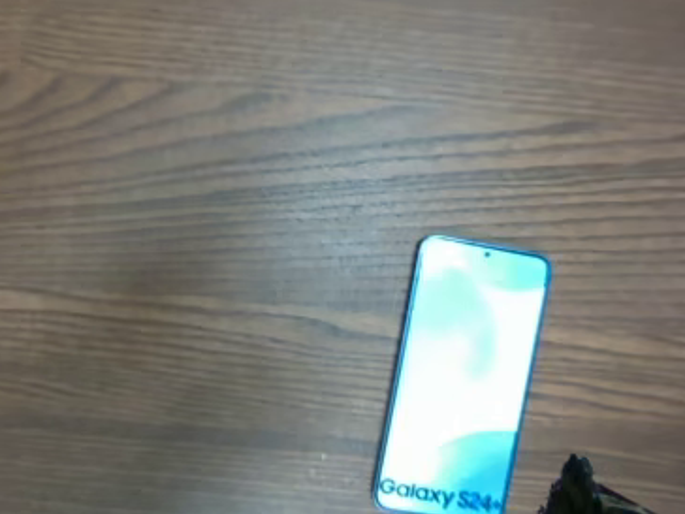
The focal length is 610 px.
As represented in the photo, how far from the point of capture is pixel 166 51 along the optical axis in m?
0.338

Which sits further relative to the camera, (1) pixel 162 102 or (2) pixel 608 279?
(2) pixel 608 279

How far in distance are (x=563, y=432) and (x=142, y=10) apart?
0.341 m

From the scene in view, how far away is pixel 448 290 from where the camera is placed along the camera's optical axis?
35.2cm

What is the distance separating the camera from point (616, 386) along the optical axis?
0.376 m

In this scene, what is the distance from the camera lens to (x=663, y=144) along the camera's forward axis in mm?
382

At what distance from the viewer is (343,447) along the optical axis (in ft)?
1.148

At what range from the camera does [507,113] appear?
0.368 metres

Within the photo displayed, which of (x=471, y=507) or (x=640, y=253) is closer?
(x=471, y=507)

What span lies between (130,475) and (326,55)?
0.863 feet

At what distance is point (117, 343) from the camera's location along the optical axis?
1.084 ft

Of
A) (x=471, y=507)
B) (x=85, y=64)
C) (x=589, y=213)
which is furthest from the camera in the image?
(x=589, y=213)

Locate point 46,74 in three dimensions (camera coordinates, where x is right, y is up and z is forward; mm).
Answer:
(-165, 102, 327)

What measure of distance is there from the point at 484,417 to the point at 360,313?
9.1 cm

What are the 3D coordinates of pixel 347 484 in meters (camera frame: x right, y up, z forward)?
(0.002, -0.132, 0.350)

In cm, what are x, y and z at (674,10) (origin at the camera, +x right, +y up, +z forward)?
(18.9, 14.1, 38.5)

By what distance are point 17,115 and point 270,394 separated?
211 mm

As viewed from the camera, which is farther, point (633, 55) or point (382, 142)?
point (633, 55)

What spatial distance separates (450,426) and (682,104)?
0.230m

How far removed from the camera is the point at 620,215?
1.239 ft

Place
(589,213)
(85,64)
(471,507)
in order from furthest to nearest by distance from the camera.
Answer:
(589,213), (471,507), (85,64)

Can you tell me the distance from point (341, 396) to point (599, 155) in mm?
203

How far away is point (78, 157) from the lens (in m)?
0.329
